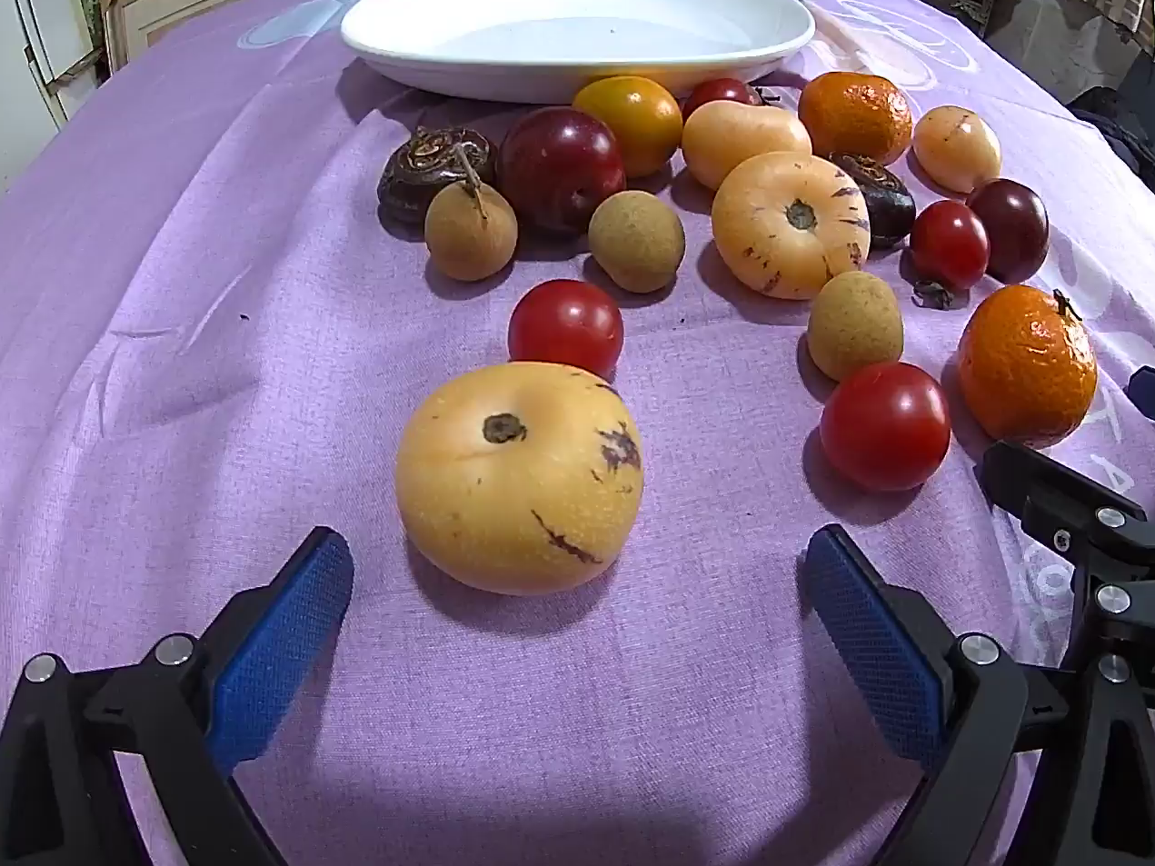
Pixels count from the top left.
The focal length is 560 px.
1. Would the robot find the yellow purple-streaked melon narrow enough for its fingers, which open to 2 cm? Return a boolean.
false
2. In the image, should the yellow purple-streaked melon move up or down to reach the white oval dish at column 578, row 27?
up
3. Does the yellow purple-streaked melon lie farther from the camera than the white oval dish at column 578, row 27, or closer to it?
closer
